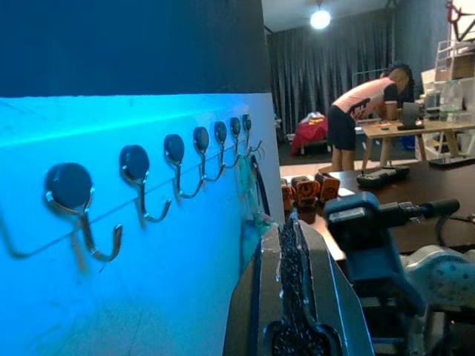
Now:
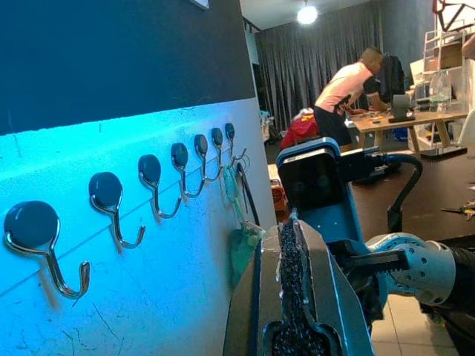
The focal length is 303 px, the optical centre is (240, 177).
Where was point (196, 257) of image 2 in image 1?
[211, 242]
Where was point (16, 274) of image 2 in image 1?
[53, 232]
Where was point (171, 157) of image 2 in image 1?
[194, 140]
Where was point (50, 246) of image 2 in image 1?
[84, 209]
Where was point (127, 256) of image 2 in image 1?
[149, 230]
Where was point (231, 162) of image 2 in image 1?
[247, 153]
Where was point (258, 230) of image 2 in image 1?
[270, 222]
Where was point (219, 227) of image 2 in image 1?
[232, 215]
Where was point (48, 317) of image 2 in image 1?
[78, 279]
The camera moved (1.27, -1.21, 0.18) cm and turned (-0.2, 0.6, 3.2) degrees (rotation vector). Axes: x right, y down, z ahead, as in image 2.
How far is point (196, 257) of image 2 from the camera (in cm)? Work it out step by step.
In image 1: (211, 242)
Lens distortion: small
Corrected for the turn = (211, 242) rotated by (0.2, -0.6, -3.2) degrees = (211, 243)
Disparity in x = 211 - 196 = 15 px
Pixels from centre = 211 - 240 = -29 px
Depth = (focal length × move right - pixels from centre × move ahead) / disparity = (303 × 1.27 - (-29) × 0.18) / 15 = (384.81 - (-5.22)) / 15 = 390.03 / 15 = 26.0 cm
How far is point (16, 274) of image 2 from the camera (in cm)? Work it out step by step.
In image 1: (53, 232)
Lens distortion: small
Corrected for the turn = (53, 232) rotated by (0.2, -0.6, -3.2) degrees = (52, 242)
Disparity in x = 52 - 16 = 36 px
Pixels from centre = 52 - 240 = -188 px
Depth = (focal length × move right - pixels from centre × move ahead) / disparity = (303 × 1.27 - (-188) × 0.18) / 36 = (384.81 - (-33.84)) / 36 = 418.65 / 36 = 11.6 cm
